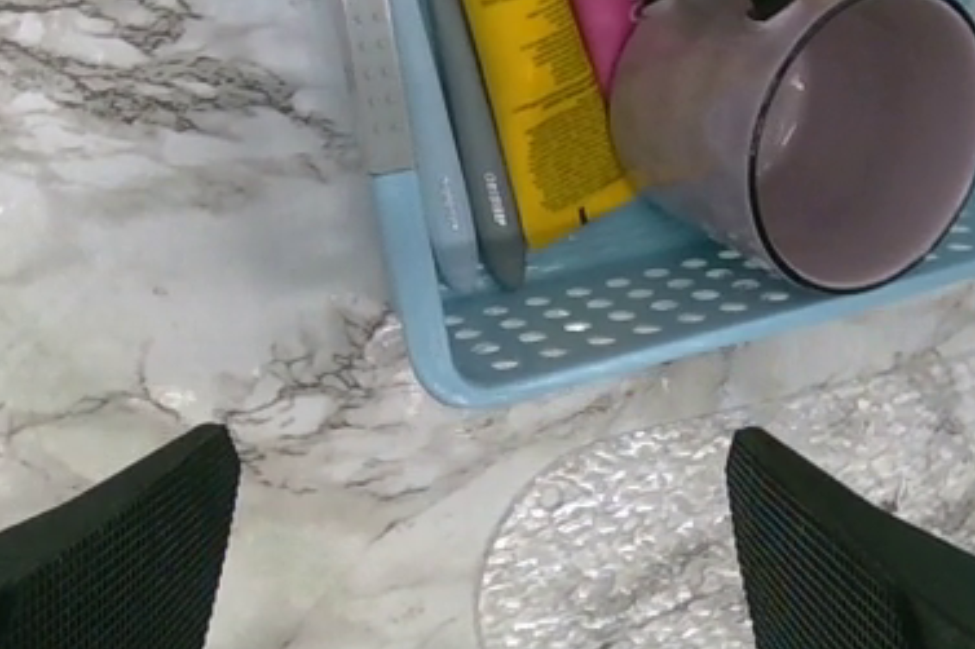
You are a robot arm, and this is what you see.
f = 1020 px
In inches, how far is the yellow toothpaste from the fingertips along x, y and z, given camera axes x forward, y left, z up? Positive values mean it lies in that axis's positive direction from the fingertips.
6.5, -0.3, 4.0
